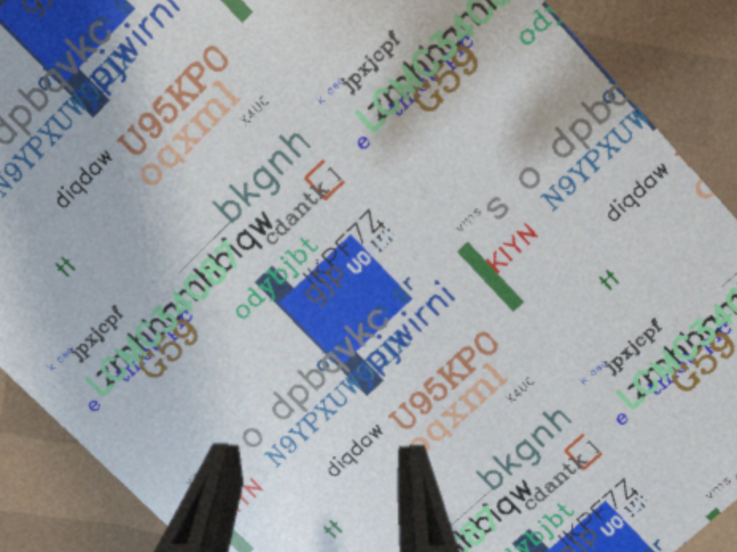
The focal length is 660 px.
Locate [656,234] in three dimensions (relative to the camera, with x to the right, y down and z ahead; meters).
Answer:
(0.094, -0.013, 0.215)

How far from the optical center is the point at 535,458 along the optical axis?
22.4 cm

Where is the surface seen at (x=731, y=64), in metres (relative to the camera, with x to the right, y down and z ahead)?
(0.114, -0.066, 0.209)

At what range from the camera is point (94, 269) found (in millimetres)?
220

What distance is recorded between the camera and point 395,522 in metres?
0.228

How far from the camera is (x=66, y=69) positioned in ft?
0.699

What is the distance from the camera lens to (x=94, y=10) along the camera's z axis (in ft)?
0.692

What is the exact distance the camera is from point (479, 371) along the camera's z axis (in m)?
0.221

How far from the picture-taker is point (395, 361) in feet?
0.727

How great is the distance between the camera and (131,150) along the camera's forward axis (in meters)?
0.216

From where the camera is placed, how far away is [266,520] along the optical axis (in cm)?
22.9

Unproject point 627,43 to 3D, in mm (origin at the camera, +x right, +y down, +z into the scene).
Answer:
(81, -73, 209)
